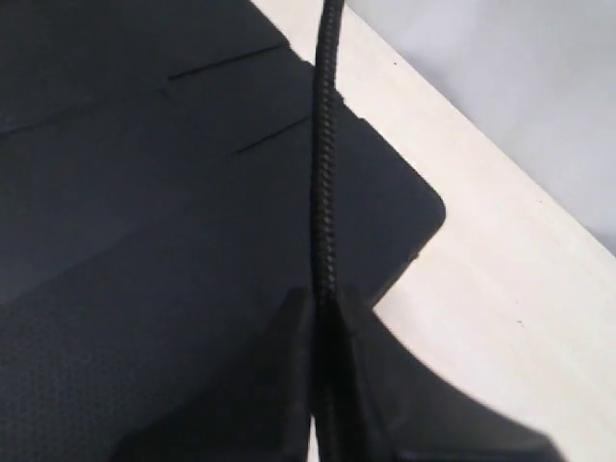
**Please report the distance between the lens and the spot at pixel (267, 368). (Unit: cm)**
about 7.8 centimetres

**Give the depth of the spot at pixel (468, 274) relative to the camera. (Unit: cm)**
about 30.1 centimetres

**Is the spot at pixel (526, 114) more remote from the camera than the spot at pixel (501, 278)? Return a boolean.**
true

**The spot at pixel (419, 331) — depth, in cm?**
about 25.4 centimetres

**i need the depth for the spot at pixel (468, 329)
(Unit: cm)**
about 27.3 centimetres

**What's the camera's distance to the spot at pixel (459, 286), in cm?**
about 29.0 centimetres

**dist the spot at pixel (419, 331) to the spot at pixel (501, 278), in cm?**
about 9.4 centimetres

